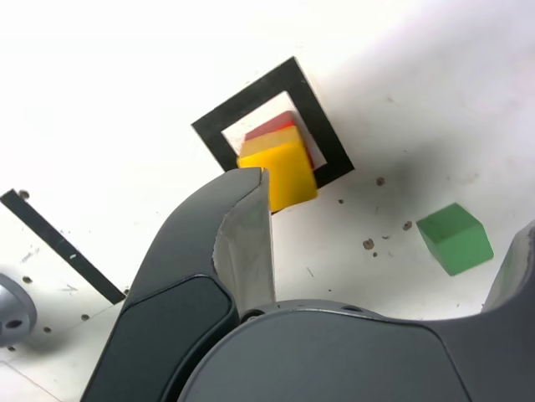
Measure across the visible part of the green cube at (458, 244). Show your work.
Actual size ≈ 5.6 cm
Endpoints: (441, 209), (470, 268)
Size in pixels = √((470 - 441)² + (268 - 209)²) = 66 px
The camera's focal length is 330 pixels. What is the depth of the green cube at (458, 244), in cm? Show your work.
Distance = focal length × actual size / size in pixels = 330 × 5.6 / 66 = 28.0 cm
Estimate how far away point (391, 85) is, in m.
0.25
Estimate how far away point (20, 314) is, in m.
0.34
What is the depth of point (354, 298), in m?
0.34
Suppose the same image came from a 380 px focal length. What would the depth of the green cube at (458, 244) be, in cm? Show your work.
Distance = focal length × actual size / size in pixels = 380 × 5.6 / 66 = 32.2 cm
